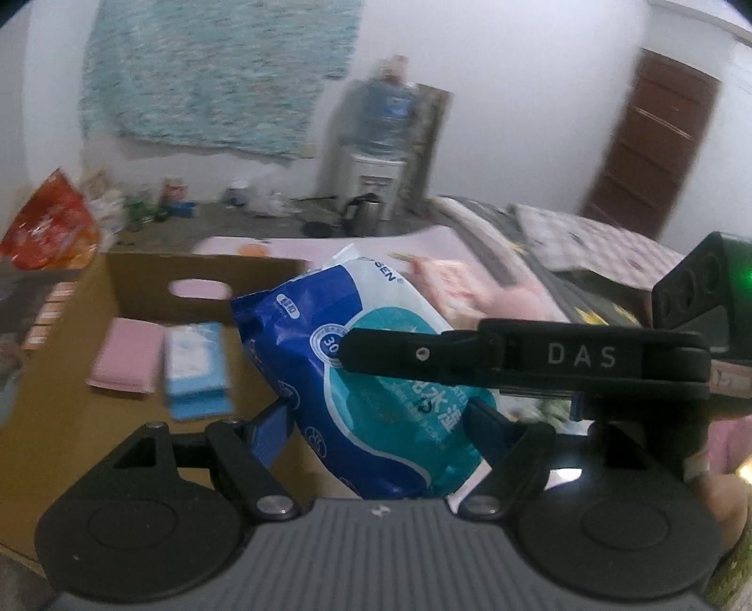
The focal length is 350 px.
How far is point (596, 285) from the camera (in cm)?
73.5
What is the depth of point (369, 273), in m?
0.14
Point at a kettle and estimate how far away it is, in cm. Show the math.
Pixel: (361, 215)
Edges: (343, 211), (380, 218)
Size in pixels = sqrt((380 - 343)^2 + (218 - 211)^2) = 38 px
Physical size ≈ 18.1 cm
Depth = focal length * physical size / size in pixels = 350 * 18.1 / 38 = 166.7 cm
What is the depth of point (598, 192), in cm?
244.3
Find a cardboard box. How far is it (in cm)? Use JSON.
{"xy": [87, 421], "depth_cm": 30.6}
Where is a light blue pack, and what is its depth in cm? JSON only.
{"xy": [393, 438], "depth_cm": 12.3}
